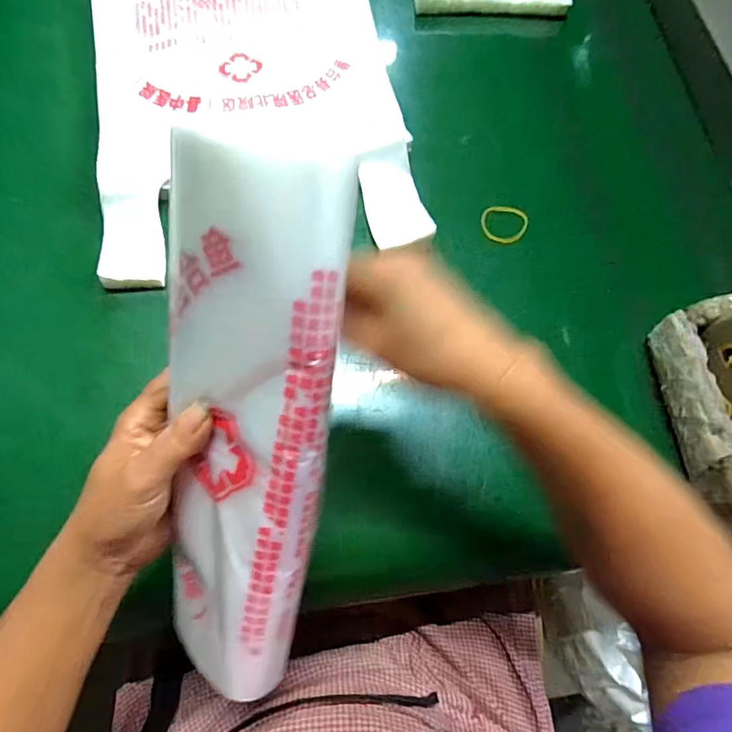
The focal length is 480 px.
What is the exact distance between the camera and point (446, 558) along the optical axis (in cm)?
40.0

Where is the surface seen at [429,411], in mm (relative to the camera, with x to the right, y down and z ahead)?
(54, 41, 413)

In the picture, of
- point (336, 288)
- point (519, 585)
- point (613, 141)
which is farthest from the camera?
point (613, 141)

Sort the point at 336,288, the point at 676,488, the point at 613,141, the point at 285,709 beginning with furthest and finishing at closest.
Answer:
the point at 613,141 > the point at 285,709 > the point at 676,488 > the point at 336,288

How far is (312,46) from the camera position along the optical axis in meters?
0.524

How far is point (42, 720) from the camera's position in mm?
240

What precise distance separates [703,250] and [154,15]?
63.7 cm

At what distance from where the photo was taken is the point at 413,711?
1.191 ft

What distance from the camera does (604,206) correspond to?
1.909 ft

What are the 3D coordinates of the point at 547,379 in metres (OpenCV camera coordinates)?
(0.091, 0.008, 0.246)

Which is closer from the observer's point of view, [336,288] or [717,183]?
[336,288]

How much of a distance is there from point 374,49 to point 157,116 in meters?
0.241

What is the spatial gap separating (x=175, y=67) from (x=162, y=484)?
45.6 centimetres

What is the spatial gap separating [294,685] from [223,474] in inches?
10.49

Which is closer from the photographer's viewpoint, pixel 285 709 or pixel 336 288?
pixel 336 288

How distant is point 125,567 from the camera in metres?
0.259

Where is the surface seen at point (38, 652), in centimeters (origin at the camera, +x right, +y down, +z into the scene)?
(-17.6, 15.4, 23.9)

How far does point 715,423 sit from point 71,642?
46.9cm

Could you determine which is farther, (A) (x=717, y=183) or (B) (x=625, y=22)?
(B) (x=625, y=22)

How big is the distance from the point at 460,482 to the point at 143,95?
1.604 ft

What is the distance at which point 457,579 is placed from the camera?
404 millimetres

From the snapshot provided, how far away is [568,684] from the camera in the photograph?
70.9 cm

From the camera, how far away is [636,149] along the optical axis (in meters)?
0.563
